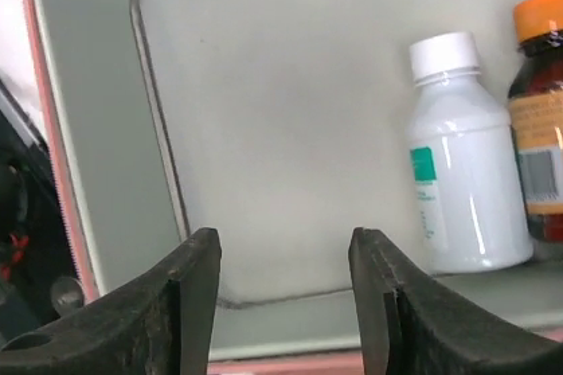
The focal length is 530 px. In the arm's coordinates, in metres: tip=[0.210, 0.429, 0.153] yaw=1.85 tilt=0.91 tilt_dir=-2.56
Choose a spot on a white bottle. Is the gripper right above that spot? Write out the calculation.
White bottle: pixel (458, 133)
Where the gripper would land: (387, 201)
Offset right in the picture ≈ 0.040 m
Offset up in the picture ≈ 0.032 m
Picture right, in the arm's axes = (cos(yaw), sin(yaw)) = (cos(1.85), sin(1.85)) = (-0.276, 0.961)
Picture up, in the arm's axes = (-sin(yaw), cos(yaw)) = (-0.961, -0.276)
Move = offset right × picture right + offset up × picture up = 0.040 × (-0.276, 0.961) + 0.032 × (-0.961, -0.276) = (-0.042, 0.030) m
Target = tip + move = (0.210, 0.429) + (-0.042, 0.030) = (0.168, 0.459) m
Length of the move = √((-0.042)² + 0.030²) = 0.052 m
Lined up (within 0.02 m)? 0.052 ≥ 0.02, so no
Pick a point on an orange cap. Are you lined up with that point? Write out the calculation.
Orange cap: pixel (547, 12)
Where the gripper would land: (387, 201)
Offset right in the picture ≈ 0.075 m
Offset up in the picture ≈ 0.079 m
Picture right, in the arm's axes = (cos(yaw), sin(yaw)) = (cos(1.85), sin(1.85)) = (-0.276, 0.961)
Picture up, in the arm's axes = (-sin(yaw), cos(yaw)) = (-0.961, -0.276)
Move = offset right × picture right + offset up × picture up = 0.075 × (-0.276, 0.961) + 0.079 × (-0.961, -0.276) = (-0.097, 0.050) m
Target = tip + move = (0.210, 0.429) + (-0.097, 0.050) = (0.113, 0.479) m
Length of the move = √((-0.097)² + 0.050²) = 0.109 m
Lined up (within 0.02 m)? 0.109 ≥ 0.02, so no
